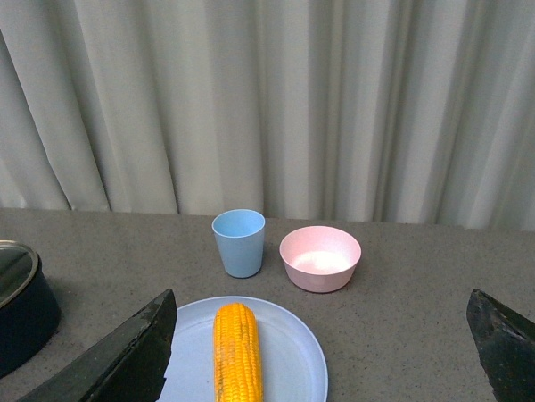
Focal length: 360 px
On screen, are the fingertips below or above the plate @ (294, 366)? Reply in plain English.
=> The fingertips appear above the plate @ (294, 366) in the frame.
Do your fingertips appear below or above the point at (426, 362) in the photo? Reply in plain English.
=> The fingertips appear above the point at (426, 362) in the photo.
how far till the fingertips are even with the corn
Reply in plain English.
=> For the fingertips to be even with the corn, the arm must advance 12.8 centimetres.
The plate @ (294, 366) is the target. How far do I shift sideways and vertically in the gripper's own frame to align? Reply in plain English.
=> Aligning the claw with the plate @ (294, 366) in the gripper's own frame takes 0.1 centimetres right and 26.6 centimetres down.
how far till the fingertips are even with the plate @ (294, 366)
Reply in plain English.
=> For the fingertips to be even with the plate, the arm must advance 18.0 centimetres.
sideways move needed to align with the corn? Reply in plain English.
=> The off-center distance of the corn from the gripper centerline is 5.2 centimetres left.
